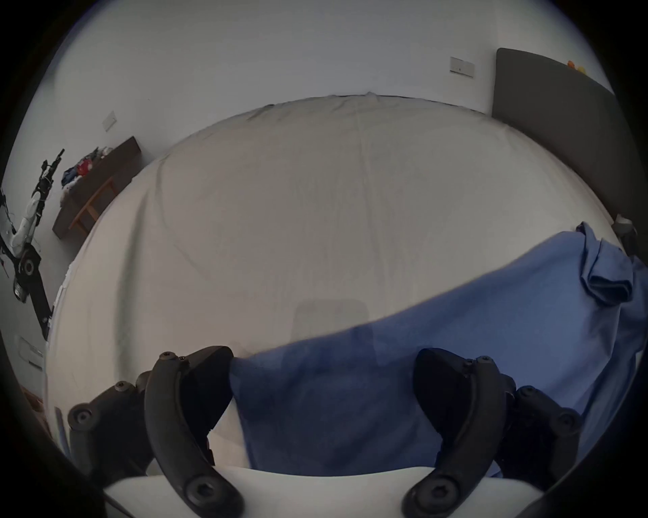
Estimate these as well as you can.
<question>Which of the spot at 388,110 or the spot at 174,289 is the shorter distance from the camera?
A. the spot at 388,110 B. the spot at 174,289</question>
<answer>B.</answer>
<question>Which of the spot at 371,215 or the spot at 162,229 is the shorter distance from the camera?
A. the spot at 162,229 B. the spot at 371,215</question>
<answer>B.</answer>
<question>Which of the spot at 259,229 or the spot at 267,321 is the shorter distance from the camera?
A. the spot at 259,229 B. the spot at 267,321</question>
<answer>B.</answer>
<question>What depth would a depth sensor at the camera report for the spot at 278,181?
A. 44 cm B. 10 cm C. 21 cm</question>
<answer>C.</answer>
